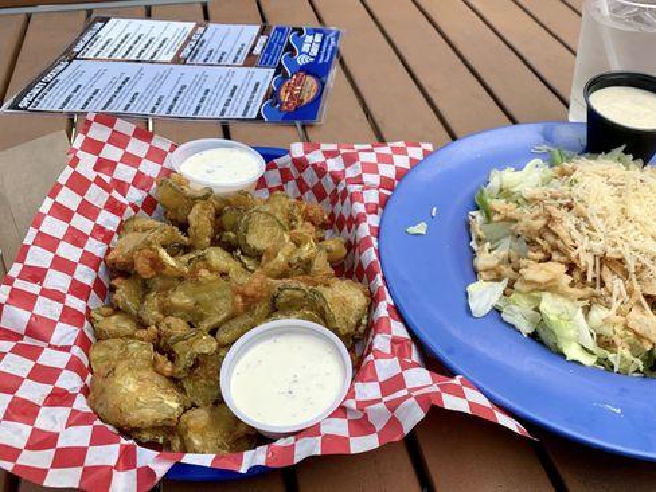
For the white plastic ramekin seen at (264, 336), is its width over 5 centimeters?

Yes

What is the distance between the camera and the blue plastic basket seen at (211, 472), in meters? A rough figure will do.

0.43

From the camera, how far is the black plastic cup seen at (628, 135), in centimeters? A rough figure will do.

58

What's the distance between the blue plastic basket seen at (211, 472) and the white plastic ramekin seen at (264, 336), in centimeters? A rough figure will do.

9

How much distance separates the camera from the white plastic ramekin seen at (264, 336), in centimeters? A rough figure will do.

49

